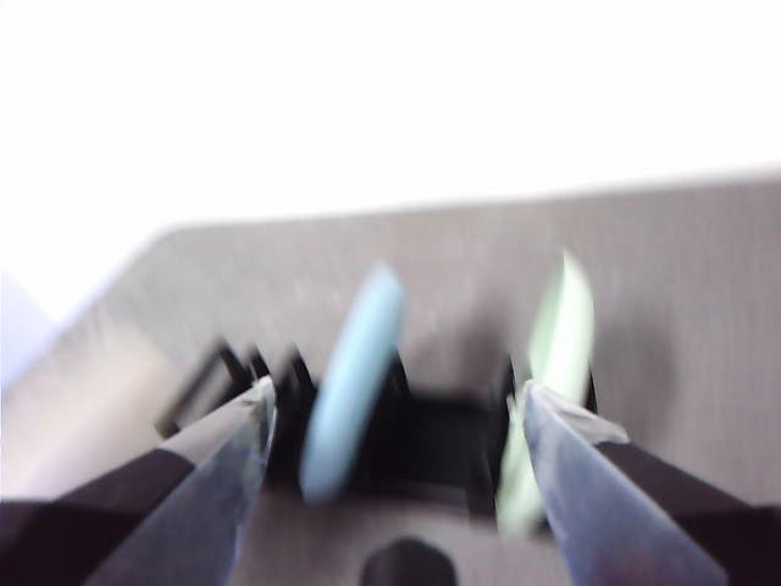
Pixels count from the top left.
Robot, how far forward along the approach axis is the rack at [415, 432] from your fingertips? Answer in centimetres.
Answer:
33.5 centimetres
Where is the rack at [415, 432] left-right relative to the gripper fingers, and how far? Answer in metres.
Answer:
Right 0.016 metres
